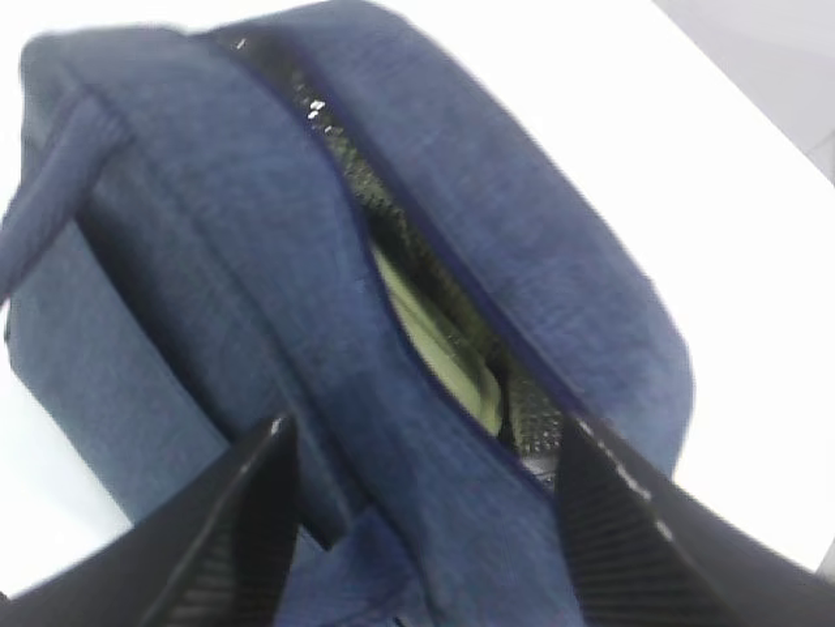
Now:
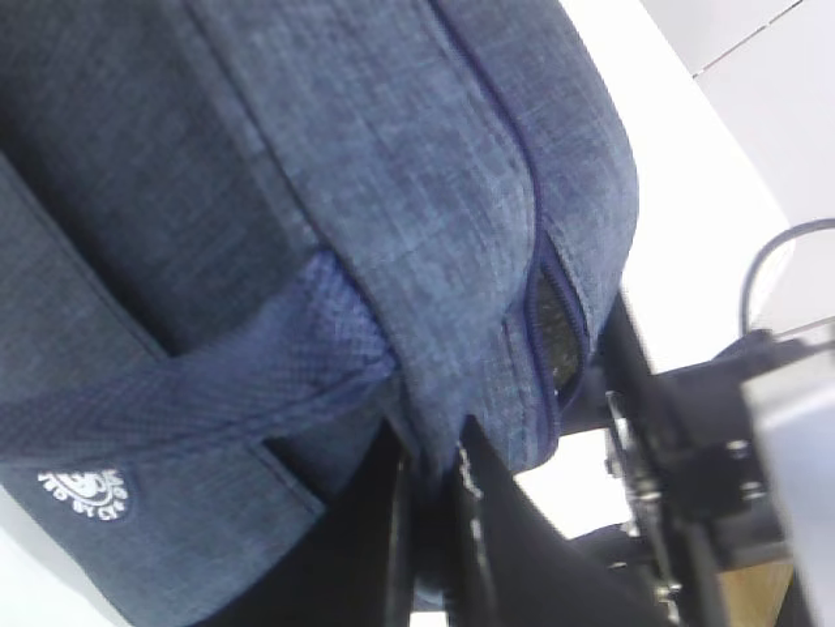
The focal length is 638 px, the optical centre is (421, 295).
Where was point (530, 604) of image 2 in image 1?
on the gripper
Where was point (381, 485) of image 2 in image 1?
on the gripper
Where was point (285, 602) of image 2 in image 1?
on the gripper
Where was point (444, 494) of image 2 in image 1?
on the gripper
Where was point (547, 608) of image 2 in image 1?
on the gripper
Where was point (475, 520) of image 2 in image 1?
on the gripper
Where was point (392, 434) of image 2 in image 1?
on the gripper
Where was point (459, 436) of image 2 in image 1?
on the gripper
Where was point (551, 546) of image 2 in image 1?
on the gripper
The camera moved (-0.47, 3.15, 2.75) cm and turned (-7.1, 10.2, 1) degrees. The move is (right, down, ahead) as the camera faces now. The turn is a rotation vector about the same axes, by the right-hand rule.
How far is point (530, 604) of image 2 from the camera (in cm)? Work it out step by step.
Same point in image 1: it moves with the camera, so can't triangulate
Depth ≈ 6.3 cm
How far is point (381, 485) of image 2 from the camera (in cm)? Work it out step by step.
Same point in image 1: it moves with the camera, so can't triangulate
Depth ≈ 9.0 cm
